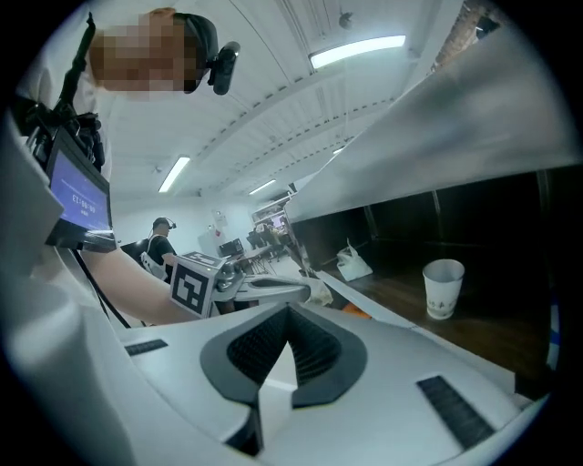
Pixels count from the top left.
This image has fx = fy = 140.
Comparing the white bag at pixel (x=354, y=266) with the point at (x=319, y=127), the nearer to the camera is the white bag at pixel (x=354, y=266).
The point at (x=314, y=274) appears at a camera distance of 0.579 m.
Between the point at (x=371, y=299) and the point at (x=189, y=227), the object deeper in the scene is the point at (x=189, y=227).
